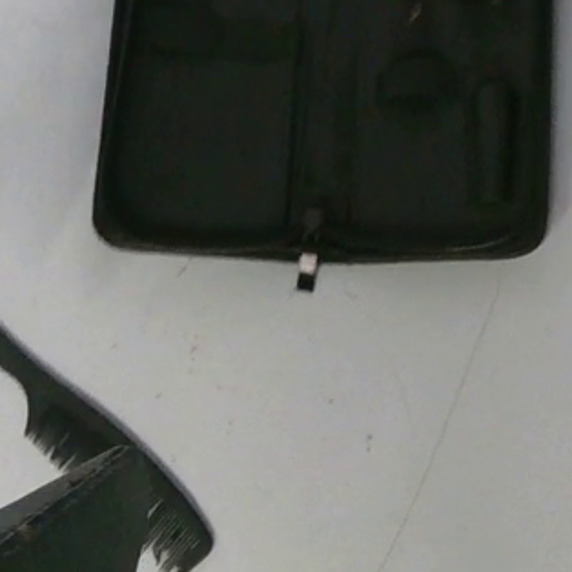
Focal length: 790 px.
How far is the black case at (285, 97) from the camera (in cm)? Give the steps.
Physical span: about 20.6 cm
Edge pixels: (106, 97), (551, 97)
Span in the image = 551 - 106 = 445 px
Depth = focal length * physical span / span in the image = 790 * 20.6 / 445 = 36.6 cm
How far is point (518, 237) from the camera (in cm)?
33.8
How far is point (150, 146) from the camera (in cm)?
37.1
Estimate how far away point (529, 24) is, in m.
0.35
